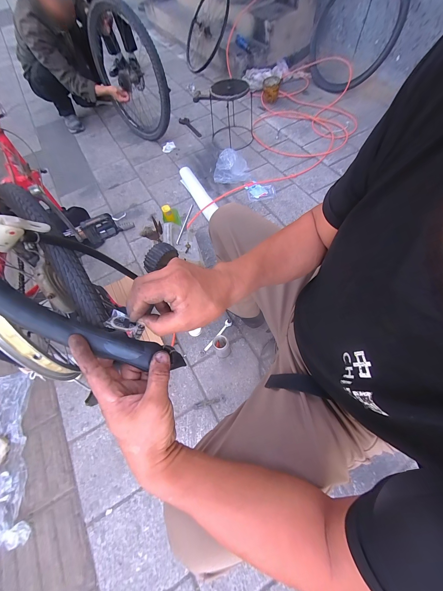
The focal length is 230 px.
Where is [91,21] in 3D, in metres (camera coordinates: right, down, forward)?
(-0.630, -1.331, 1.153)

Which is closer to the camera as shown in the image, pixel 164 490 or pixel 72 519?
pixel 164 490

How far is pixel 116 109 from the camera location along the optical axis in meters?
1.739

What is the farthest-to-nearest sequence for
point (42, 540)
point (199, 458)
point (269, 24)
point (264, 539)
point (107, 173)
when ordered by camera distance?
1. point (269, 24)
2. point (107, 173)
3. point (42, 540)
4. point (199, 458)
5. point (264, 539)

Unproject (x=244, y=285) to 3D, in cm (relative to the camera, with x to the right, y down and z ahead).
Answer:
(3.3, -1.4, 33.5)

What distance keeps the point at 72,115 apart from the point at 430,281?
2.283 metres

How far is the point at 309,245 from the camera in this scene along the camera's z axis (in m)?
0.380

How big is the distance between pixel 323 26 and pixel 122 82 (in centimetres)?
156.5

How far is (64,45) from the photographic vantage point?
128.8cm

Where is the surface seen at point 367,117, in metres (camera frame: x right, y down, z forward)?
(0.965, -1.172, 1.537)

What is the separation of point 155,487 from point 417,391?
0.276m

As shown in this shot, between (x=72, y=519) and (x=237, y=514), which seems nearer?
(x=237, y=514)

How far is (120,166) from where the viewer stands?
1510 mm

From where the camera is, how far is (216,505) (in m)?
0.254

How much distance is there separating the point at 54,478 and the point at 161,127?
1888 mm

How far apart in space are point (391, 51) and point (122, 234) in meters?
2.035

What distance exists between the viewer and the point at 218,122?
1.659 meters

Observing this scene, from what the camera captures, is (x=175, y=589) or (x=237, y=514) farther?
(x=175, y=589)

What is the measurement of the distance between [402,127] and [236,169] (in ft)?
4.271

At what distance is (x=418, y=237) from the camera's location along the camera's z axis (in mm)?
184

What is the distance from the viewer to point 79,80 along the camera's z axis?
135.7 centimetres

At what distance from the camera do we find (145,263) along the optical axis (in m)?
0.457

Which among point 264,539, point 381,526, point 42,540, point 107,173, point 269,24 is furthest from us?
point 269,24
